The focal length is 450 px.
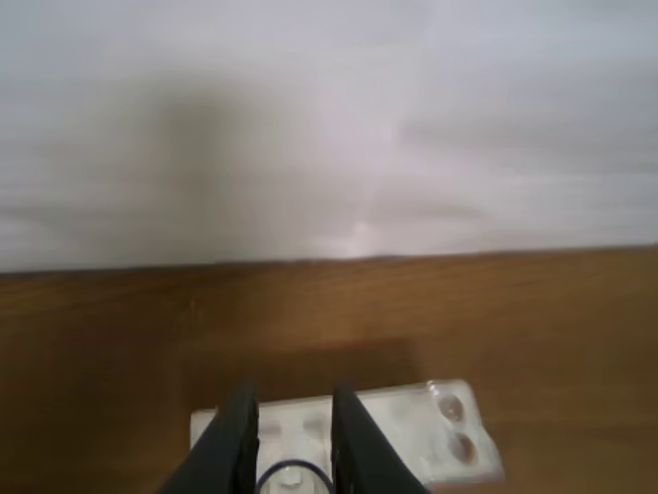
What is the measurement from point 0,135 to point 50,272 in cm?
17.1

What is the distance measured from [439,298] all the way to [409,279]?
32mm

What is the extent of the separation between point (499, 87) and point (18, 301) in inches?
16.36

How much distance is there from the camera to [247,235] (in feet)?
1.25

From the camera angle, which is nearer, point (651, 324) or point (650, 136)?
point (650, 136)

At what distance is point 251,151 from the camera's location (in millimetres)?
299

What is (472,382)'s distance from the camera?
38.7 cm

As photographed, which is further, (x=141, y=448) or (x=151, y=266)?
(x=151, y=266)

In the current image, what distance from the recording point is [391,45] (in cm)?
24.4

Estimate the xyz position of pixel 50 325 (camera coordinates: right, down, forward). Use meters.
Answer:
(-0.240, 0.068, 0.363)

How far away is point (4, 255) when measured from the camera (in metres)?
0.37

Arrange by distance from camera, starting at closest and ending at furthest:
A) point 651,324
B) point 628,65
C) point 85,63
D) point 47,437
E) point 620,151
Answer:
point 85,63
point 628,65
point 47,437
point 620,151
point 651,324

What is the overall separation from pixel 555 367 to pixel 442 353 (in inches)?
3.97

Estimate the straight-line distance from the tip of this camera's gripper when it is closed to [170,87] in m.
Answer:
0.21

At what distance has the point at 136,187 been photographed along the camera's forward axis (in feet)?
1.03

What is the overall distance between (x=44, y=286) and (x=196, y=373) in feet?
0.54

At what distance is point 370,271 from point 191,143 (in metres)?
0.21

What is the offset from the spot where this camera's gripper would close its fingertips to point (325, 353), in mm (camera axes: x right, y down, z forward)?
(4, 55, 286)

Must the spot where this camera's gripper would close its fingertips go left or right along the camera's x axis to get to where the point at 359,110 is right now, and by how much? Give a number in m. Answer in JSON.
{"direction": "right", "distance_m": 0.026}

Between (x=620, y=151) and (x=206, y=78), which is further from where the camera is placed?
(x=620, y=151)

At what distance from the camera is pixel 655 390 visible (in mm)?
404

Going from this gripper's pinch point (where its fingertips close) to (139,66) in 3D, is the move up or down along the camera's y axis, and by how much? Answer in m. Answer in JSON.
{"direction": "up", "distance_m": 0.133}

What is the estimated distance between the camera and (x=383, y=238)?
1.356 ft

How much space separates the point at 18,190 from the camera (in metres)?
0.30

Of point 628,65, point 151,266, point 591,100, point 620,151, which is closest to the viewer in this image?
point 628,65

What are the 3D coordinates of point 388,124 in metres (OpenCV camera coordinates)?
(0.038, -0.080, 0.294)

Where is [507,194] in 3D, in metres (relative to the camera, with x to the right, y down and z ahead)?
(0.147, -0.044, 0.379)
